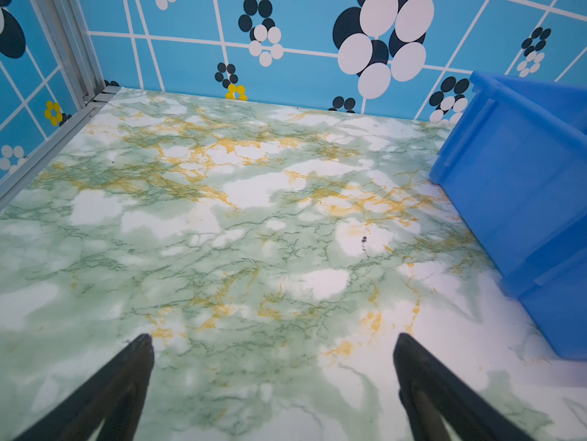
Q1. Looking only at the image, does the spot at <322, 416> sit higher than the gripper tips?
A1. No

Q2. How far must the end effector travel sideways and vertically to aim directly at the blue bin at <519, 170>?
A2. Right: 8.6 in, up: 0.7 in

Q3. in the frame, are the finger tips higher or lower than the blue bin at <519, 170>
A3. Lower

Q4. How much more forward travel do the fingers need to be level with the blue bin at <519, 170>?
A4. Roughly 5.5 in

